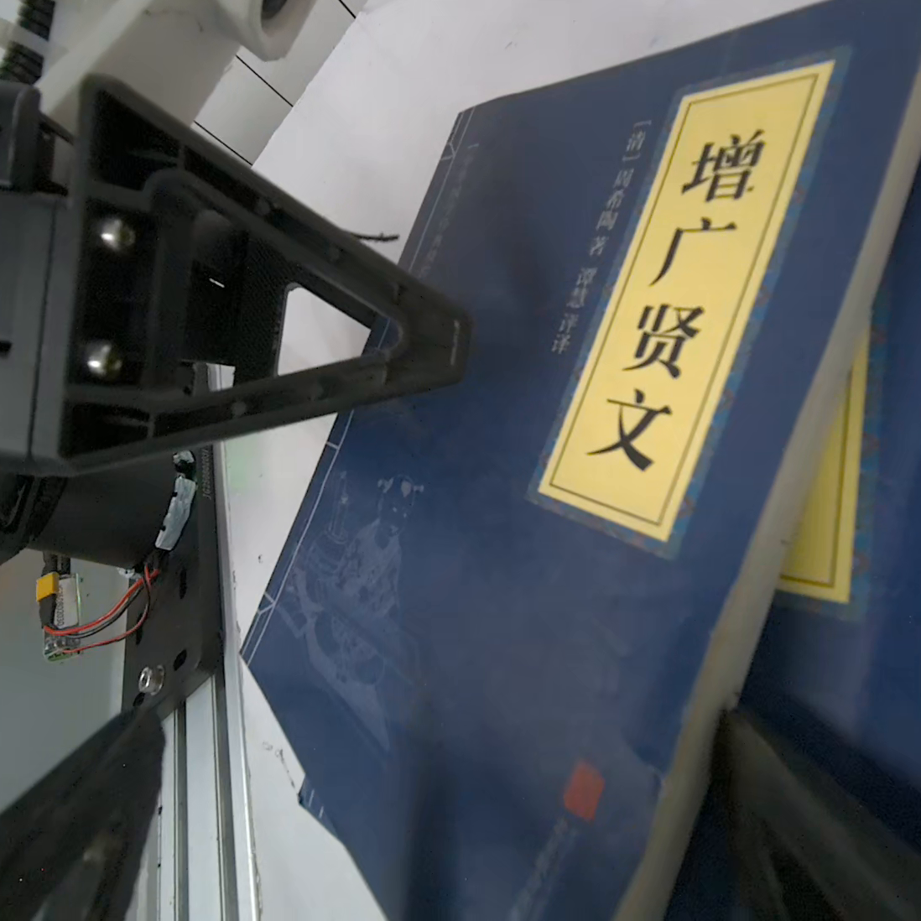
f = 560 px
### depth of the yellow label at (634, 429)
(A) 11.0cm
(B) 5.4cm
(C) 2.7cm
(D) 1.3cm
(A)

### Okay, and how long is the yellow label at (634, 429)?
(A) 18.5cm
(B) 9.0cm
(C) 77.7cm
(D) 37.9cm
(B)

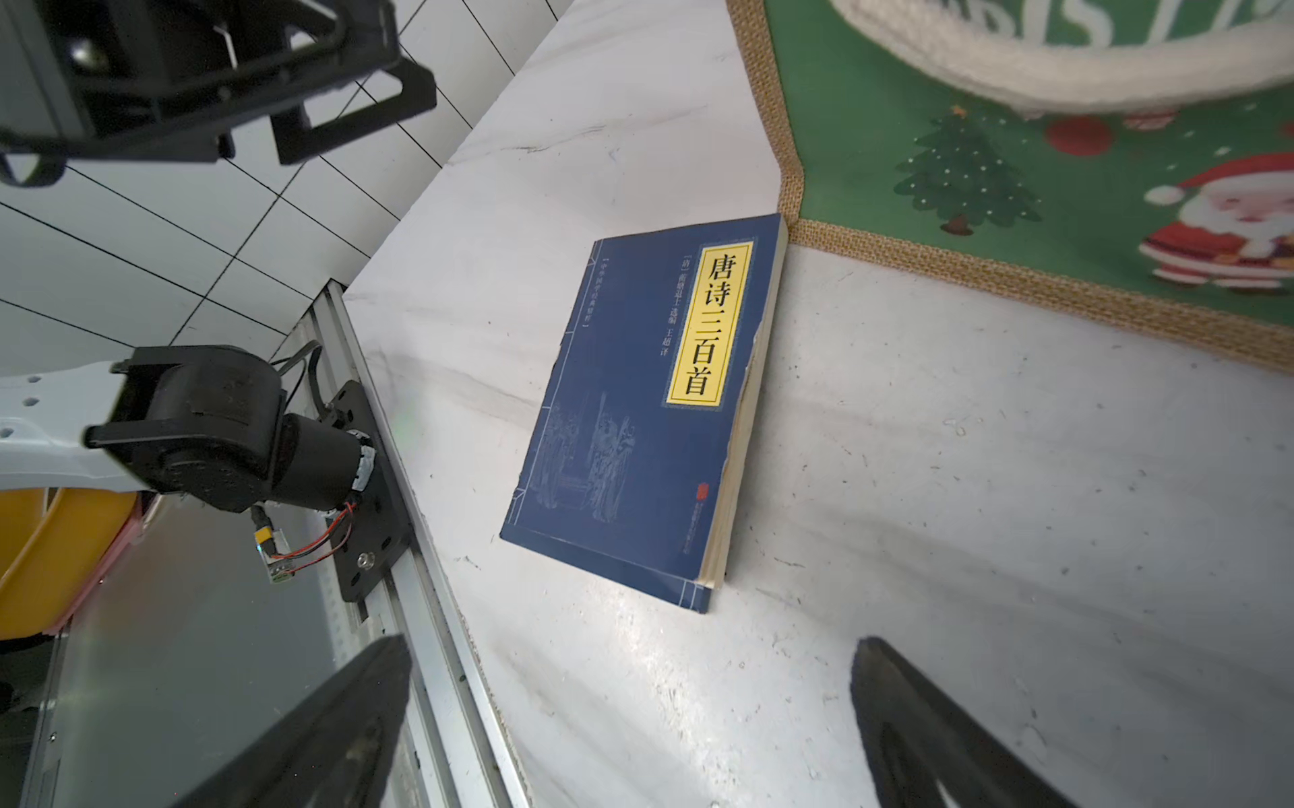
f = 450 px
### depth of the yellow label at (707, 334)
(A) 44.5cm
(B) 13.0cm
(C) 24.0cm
(C)

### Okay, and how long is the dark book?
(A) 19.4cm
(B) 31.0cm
(A)

